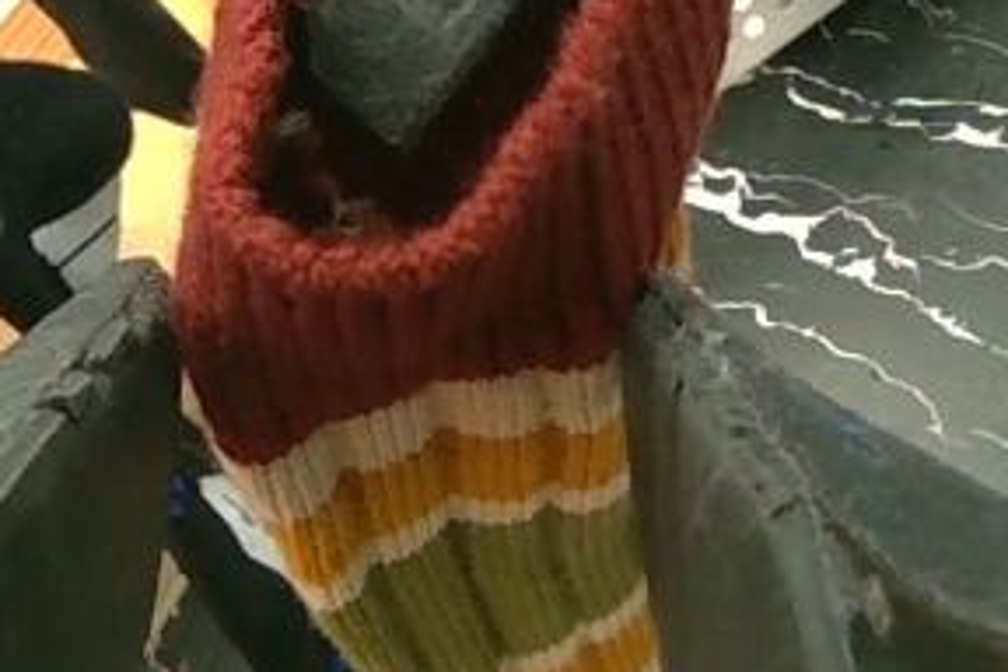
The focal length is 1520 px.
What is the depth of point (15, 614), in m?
0.09
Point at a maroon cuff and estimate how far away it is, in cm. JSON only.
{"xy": [474, 281], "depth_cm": 12.8}
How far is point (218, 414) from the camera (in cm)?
14.0
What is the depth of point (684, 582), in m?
0.12
